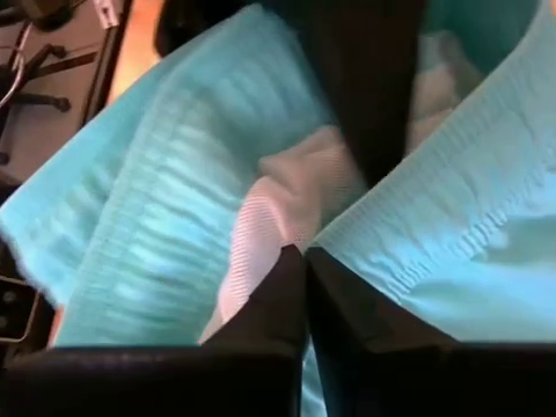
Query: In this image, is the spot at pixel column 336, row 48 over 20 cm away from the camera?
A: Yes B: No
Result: B
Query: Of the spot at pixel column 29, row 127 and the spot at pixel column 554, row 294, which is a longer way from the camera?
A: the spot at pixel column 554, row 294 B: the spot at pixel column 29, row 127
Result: B
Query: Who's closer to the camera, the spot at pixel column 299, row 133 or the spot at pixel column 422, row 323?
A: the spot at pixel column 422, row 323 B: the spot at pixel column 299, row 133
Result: A
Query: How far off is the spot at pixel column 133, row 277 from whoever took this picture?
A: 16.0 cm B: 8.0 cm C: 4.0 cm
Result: A
